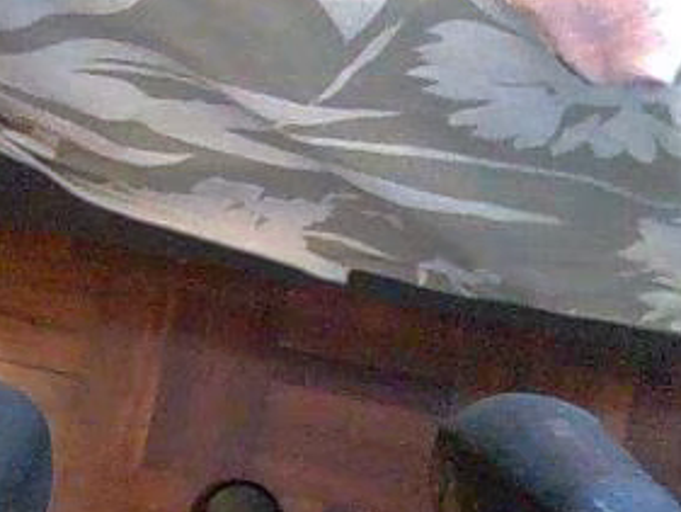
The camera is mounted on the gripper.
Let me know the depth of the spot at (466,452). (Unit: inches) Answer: 3.9 inches
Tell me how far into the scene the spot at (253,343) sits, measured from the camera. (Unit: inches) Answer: 26.3 inches
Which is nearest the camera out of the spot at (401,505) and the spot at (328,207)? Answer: the spot at (328,207)
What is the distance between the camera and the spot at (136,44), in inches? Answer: 12.0 inches
